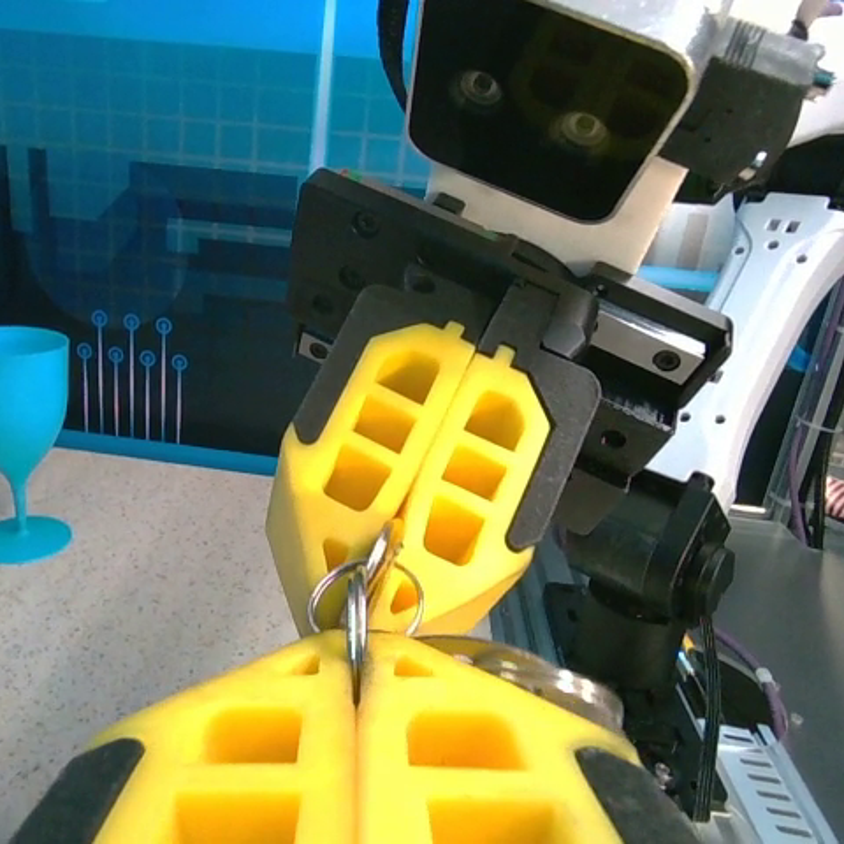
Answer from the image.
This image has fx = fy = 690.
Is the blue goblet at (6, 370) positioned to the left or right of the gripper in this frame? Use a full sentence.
From the hand's current position, the blue goblet is to the left.
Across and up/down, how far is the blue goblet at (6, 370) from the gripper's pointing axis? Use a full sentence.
To line the gripper up with the blue goblet at (6, 370) in its own frame, it should move 9.4 inches to the left and 4.1 inches down.
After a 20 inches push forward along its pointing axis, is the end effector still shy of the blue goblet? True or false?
False.
